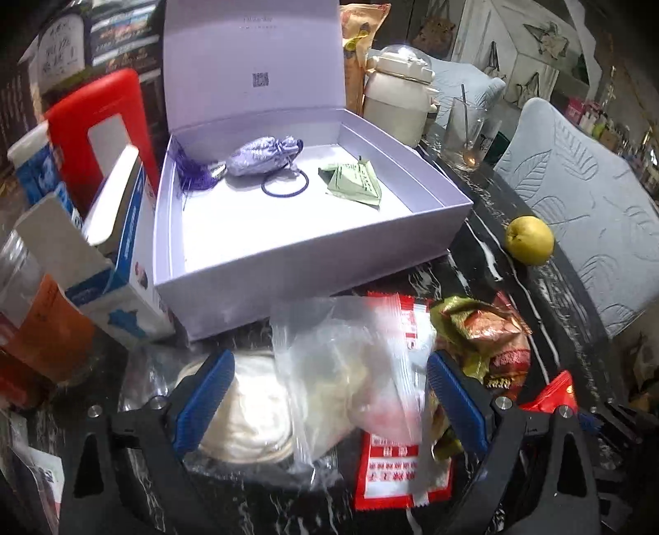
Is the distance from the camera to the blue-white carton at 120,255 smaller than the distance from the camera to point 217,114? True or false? true
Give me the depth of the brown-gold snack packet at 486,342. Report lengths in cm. about 10.4 centimetres
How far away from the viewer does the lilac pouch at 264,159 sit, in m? about 0.222 metres
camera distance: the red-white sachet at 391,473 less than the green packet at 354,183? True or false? true
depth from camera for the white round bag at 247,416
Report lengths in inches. about 4.1 inches
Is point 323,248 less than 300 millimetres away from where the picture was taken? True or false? true
